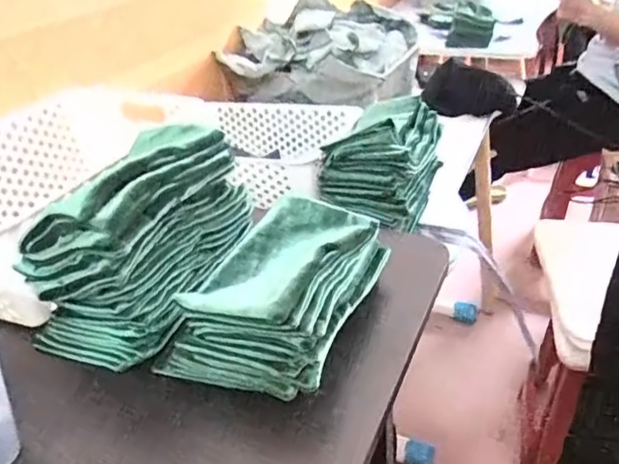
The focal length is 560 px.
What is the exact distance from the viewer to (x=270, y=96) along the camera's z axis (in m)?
1.020

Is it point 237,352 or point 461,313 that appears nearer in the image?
point 237,352

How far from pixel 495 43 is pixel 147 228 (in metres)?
1.097

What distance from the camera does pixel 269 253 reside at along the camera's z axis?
47.5cm

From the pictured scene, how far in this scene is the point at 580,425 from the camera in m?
0.764

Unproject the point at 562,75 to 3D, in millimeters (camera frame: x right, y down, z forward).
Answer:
(687, -425, 1477)

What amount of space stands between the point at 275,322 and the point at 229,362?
0.193 feet

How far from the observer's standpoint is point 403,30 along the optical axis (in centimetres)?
106.2

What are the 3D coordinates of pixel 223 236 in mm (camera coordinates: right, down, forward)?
(-80, 4, 528)

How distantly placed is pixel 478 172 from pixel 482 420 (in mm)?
726

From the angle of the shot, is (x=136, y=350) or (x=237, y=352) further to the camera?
(x=136, y=350)

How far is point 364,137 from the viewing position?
0.674 m

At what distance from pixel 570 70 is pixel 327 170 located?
1.085m

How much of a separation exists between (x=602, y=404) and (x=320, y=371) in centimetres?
54.3

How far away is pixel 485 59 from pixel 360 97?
1.688 ft

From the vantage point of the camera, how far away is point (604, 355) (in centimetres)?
72.7

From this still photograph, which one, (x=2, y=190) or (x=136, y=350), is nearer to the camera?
(x=136, y=350)

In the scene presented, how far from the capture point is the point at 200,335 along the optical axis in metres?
0.421

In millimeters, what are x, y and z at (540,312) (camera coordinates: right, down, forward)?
(633, 220, 1497)

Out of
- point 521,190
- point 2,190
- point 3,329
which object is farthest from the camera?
point 521,190

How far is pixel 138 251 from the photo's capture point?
430 millimetres

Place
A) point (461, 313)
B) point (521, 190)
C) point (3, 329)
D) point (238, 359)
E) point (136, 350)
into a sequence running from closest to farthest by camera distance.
point (238, 359) < point (136, 350) < point (3, 329) < point (461, 313) < point (521, 190)

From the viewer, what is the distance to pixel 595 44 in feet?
4.427
